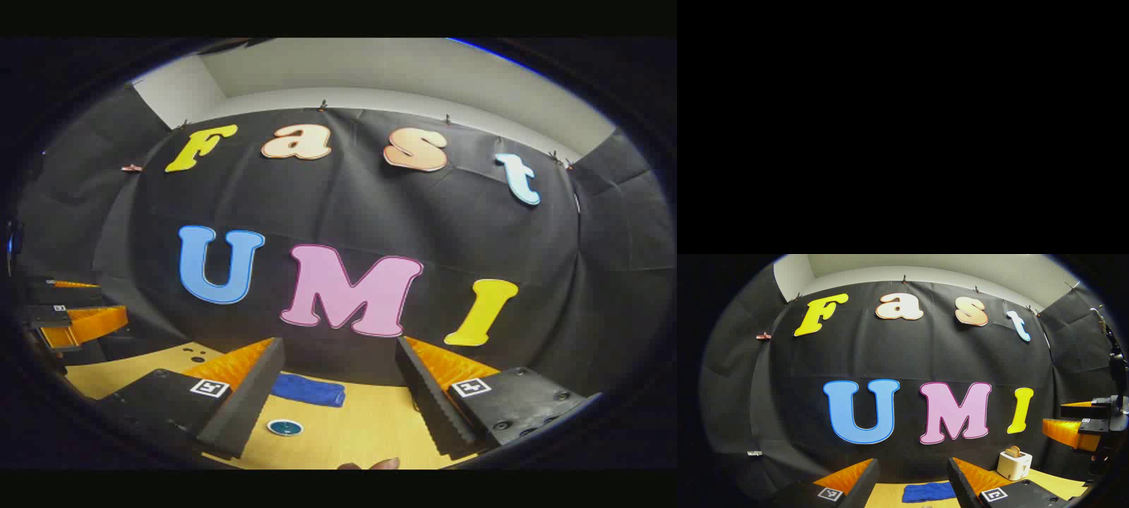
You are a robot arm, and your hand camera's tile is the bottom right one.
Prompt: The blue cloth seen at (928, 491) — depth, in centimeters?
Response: 49.4

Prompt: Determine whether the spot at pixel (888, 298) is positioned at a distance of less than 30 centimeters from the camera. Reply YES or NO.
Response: NO

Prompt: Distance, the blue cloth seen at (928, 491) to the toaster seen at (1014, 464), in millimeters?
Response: 471

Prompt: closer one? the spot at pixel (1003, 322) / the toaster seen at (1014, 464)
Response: toaster seen at (1014, 464)

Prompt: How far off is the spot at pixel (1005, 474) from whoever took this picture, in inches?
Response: 19.4

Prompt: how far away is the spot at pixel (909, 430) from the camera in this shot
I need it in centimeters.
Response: 58.3

